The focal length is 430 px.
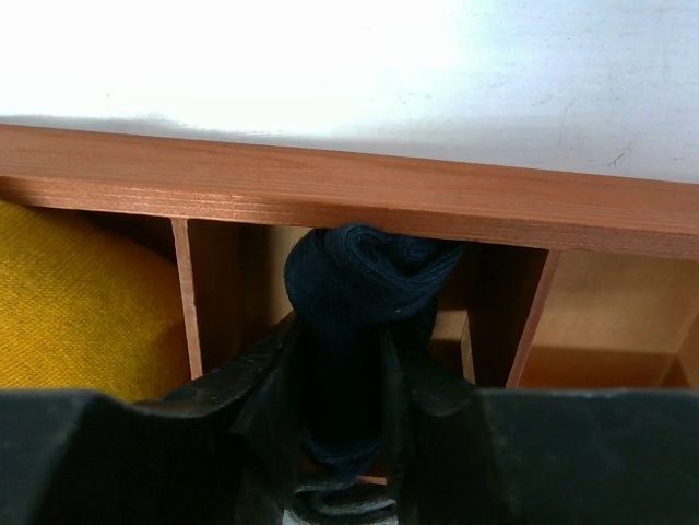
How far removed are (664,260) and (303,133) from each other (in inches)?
5.07

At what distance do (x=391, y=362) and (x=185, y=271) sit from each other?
0.052 m

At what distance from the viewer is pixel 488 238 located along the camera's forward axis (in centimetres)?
9.4

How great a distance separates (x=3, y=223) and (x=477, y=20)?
12.5 centimetres

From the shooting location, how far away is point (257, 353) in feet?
0.322

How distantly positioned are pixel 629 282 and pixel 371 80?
11.3 centimetres

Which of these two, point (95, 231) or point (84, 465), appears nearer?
point (84, 465)

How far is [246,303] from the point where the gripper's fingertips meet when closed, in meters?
0.035

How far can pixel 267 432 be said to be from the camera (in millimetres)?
91

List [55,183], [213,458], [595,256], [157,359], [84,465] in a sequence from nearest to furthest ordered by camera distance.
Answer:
[84,465] < [213,458] < [55,183] < [157,359] < [595,256]

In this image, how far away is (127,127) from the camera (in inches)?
5.19

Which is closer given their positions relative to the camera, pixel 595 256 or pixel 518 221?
pixel 518 221

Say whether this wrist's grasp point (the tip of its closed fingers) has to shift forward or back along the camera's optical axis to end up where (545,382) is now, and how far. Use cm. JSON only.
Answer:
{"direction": "forward", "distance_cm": 2.1}

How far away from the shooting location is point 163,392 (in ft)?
0.390

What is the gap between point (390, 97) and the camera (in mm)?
126

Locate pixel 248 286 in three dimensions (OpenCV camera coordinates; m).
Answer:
(-0.039, 0.009, 0.151)

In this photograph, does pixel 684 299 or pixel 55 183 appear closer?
pixel 55 183

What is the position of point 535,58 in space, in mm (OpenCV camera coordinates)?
(50, -57, 120)

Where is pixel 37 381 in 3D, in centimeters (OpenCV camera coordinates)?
(-7.6, 2.8, 10.0)

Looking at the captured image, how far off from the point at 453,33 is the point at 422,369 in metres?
0.091

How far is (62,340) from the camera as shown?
100 millimetres

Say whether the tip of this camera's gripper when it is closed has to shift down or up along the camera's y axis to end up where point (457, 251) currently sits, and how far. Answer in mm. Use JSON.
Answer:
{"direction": "up", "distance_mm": 21}

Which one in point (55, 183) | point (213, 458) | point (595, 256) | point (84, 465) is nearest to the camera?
point (84, 465)

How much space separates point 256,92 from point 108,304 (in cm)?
7.1

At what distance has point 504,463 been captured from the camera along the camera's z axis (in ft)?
0.113

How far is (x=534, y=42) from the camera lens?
118 millimetres

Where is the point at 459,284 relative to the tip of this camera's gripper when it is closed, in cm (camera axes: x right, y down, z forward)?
(4.1, -1.0, 0.2)
